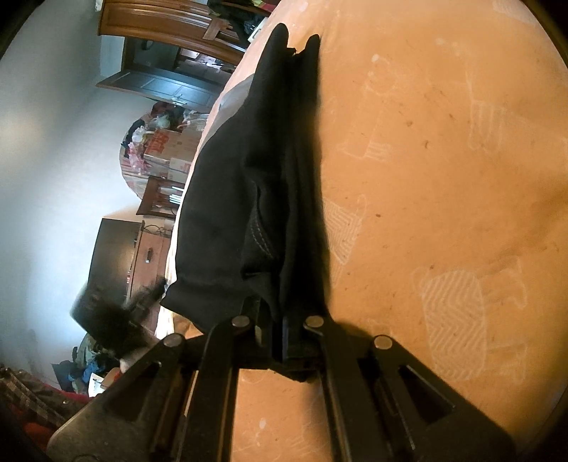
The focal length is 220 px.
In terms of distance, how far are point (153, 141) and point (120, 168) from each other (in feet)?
1.64

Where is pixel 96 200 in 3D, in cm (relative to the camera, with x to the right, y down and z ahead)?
(-186.4, -25.3, 158.5)

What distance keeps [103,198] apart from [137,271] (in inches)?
38.57

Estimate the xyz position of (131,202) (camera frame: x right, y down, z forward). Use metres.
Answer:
(-1.499, -0.229, 1.788)

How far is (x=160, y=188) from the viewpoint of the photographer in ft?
6.23

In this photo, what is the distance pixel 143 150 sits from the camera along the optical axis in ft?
5.59

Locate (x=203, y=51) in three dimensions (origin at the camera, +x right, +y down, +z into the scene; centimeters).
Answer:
(-73.3, -165.4, 146.6)

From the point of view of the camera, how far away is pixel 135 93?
5.997ft

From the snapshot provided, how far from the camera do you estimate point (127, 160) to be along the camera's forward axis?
5.763 ft

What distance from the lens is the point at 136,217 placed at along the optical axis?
177.5 centimetres

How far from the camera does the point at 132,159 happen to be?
1.70 m

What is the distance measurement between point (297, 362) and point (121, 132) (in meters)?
2.78

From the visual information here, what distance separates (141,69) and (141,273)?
2.73 m

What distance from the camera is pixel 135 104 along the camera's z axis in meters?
1.94

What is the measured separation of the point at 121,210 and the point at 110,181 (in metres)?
0.36

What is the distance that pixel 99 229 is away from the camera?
151.0cm

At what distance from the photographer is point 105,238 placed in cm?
149.6
